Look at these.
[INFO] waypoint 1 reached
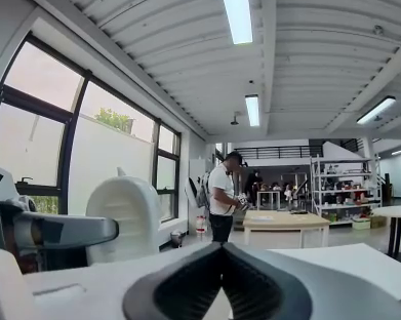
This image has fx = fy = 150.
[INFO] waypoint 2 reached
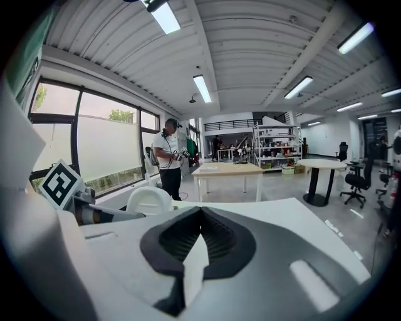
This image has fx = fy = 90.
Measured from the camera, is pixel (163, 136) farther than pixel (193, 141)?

No.

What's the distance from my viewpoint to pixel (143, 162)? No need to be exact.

Roughly 8 ft.

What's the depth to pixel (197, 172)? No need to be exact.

Roughly 4 ft from the viewpoint.

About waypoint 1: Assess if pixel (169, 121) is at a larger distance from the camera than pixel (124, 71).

Yes.

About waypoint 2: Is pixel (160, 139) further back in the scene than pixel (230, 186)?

No.

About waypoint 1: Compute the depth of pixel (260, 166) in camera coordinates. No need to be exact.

About 18 ft.

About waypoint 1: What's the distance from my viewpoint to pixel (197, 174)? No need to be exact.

Approximately 12 ft.

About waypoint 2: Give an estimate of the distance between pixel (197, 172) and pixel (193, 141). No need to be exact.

Best guess: 11 ft.

